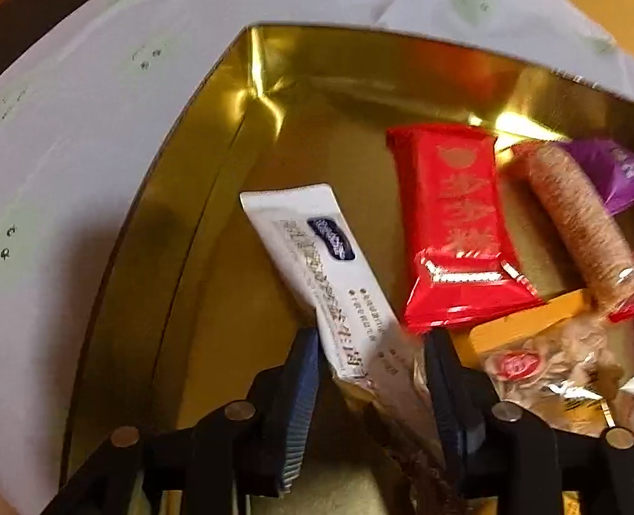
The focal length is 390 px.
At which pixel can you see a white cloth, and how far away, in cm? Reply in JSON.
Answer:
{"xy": [64, 146], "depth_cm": 20.4}

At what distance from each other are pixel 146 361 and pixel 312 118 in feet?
0.504

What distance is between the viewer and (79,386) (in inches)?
3.81

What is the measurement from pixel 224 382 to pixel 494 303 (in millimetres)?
112

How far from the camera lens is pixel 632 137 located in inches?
7.10

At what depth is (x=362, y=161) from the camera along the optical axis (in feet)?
0.645

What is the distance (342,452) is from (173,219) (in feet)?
0.378

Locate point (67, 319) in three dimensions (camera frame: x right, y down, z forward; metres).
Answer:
(-0.122, 0.031, 0.158)

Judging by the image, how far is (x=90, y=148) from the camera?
0.203m

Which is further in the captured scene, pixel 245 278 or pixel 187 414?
pixel 245 278

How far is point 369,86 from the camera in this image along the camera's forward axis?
213mm

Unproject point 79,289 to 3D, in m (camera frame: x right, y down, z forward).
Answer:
(-0.118, 0.017, 0.165)

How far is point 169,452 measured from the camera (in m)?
0.074

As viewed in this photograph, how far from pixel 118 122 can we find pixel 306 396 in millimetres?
208

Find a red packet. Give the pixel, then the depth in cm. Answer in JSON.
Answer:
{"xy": [456, 235], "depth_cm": 15.3}

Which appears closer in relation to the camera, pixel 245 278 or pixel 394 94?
pixel 245 278

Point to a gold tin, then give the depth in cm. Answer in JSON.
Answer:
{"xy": [171, 203], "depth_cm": 15.4}

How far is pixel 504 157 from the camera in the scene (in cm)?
19.0

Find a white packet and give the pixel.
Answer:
[329, 272]

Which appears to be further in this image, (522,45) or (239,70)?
(522,45)

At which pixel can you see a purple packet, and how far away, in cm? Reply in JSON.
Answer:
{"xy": [620, 171], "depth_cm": 15.8}

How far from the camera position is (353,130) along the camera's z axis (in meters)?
0.207

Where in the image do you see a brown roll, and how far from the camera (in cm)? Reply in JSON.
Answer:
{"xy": [582, 222], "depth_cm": 15.0}
